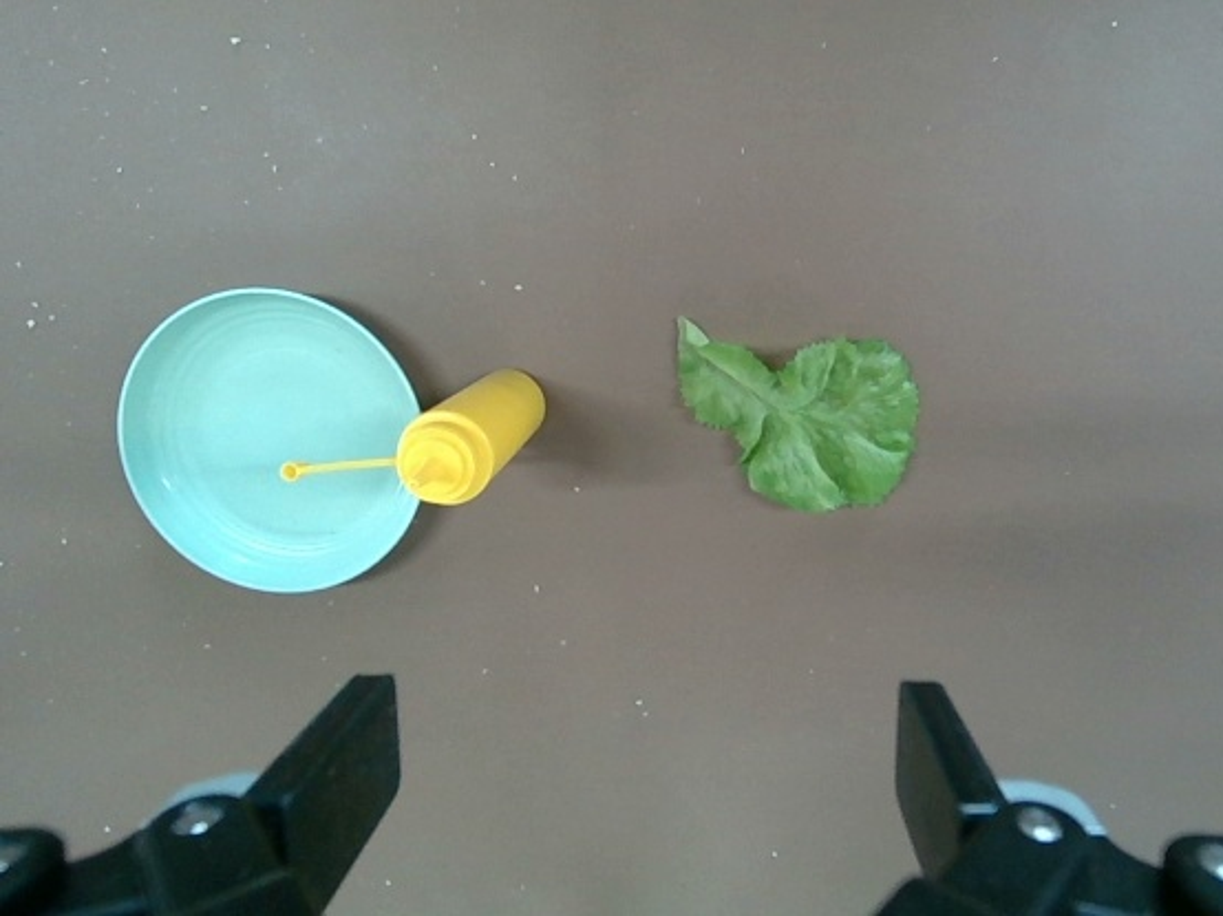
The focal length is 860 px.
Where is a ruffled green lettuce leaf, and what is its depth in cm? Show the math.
Pixel: (804, 420)
Edge pixels: (687, 408), (915, 434)
Size in the image = sqrt((915 - 687)^2 + (434 - 408)^2) = 229 px
Physical size ≈ 14.7 cm
Distance from the camera = focal length * physical size / size in the image = 860 * 14.7 / 229 = 55.2 cm
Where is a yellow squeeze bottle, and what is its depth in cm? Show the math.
Pixel: (469, 438)
Edge pixels: (409, 424), (444, 503)
Size in the image = sqrt((444 - 409)^2 + (503 - 424)^2) = 86 px
Physical size ≈ 4.1 cm
Distance from the camera = focal length * physical size / size in the image = 860 * 4.1 / 86 = 41.0 cm
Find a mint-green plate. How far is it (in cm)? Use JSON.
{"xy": [270, 440], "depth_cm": 55.7}
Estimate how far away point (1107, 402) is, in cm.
54.5
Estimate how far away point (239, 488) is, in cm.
56.3
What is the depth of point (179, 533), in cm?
55.3
